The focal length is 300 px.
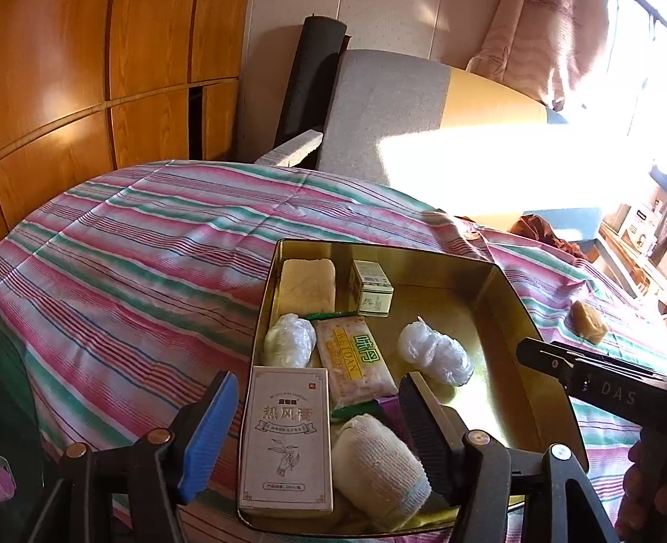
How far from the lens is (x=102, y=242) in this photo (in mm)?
355

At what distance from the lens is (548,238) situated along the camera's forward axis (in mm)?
674

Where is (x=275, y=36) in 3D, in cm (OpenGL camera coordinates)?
(-23.5, 104.1, -102.2)

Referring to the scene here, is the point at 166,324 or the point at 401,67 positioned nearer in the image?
the point at 166,324

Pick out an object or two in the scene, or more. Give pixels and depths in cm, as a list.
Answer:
- yellow block (307, 285): 29.2 cm
- white box (287, 439): 15.5 cm
- gold tin tray (507, 295): 32.2 cm
- rolled white cloth (379, 469): 15.0 cm
- cracker packet (354, 360): 24.5 cm
- grey-and-yellow chair (384, 107): 91.0 cm

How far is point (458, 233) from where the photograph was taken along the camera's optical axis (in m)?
0.469

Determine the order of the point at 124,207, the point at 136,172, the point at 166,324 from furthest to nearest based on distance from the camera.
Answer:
the point at 136,172, the point at 124,207, the point at 166,324

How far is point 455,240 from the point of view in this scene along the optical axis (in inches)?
18.24

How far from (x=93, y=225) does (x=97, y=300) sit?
0.664 feet

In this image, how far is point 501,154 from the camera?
87.3 centimetres

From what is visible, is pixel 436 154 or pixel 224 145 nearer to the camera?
pixel 436 154

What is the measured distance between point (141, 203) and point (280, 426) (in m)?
0.476

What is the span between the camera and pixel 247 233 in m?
0.412

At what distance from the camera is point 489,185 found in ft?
3.045

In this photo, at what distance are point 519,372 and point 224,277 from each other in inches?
13.96

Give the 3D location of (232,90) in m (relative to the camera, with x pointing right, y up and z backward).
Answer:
(-0.427, 0.804, -1.105)

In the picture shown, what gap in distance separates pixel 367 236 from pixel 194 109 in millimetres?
943

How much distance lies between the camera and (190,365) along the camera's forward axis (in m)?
0.238
